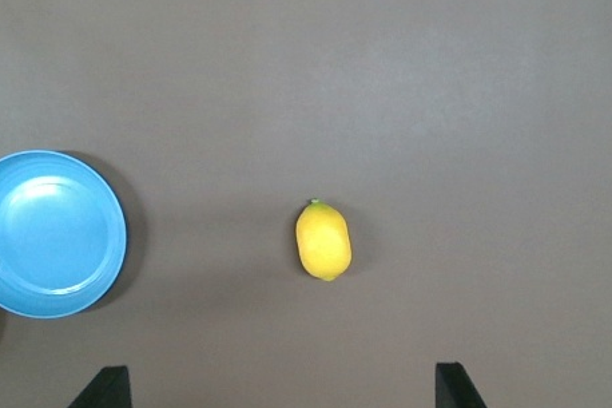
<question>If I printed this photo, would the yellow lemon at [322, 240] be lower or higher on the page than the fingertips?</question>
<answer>higher</answer>
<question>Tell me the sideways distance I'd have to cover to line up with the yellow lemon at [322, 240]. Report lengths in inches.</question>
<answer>0.7 right</answer>
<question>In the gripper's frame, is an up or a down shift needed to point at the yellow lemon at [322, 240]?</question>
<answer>down</answer>
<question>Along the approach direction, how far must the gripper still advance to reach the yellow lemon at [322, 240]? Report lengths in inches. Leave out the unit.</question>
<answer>15.6</answer>
